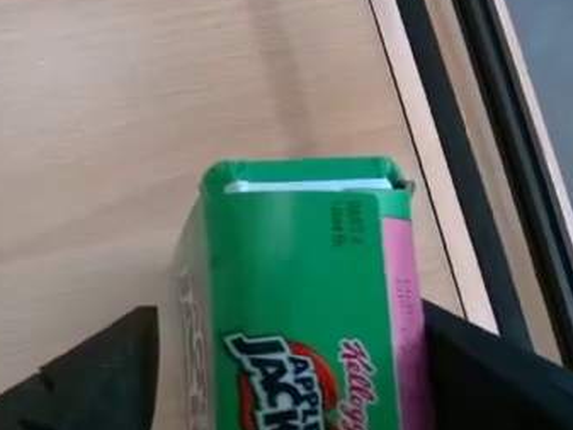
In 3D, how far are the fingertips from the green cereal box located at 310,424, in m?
0.030
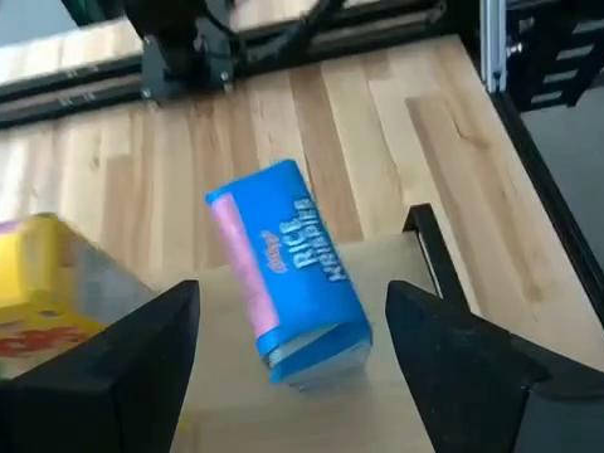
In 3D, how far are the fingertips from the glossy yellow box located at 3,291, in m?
0.116
